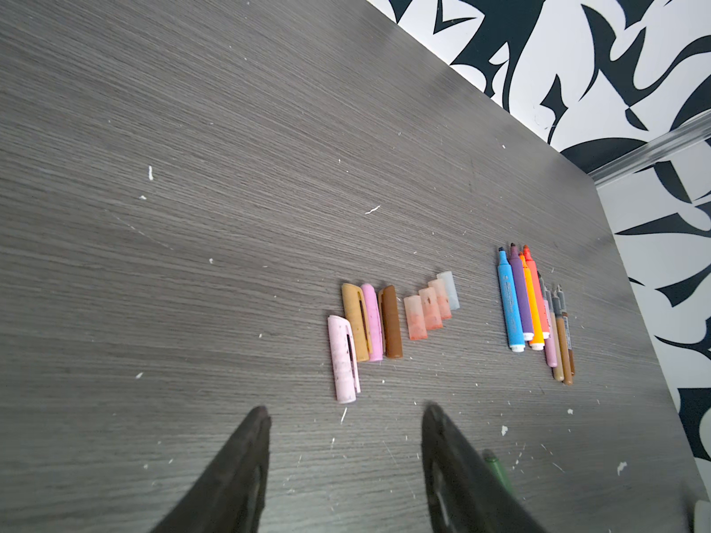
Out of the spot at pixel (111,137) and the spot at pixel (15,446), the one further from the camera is the spot at pixel (111,137).
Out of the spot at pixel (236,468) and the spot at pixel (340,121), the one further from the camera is the spot at pixel (340,121).
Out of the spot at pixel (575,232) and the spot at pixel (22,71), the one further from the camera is the spot at pixel (575,232).
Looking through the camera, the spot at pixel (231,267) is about 0.206 m away.
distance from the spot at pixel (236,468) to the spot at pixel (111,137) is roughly 0.217 m
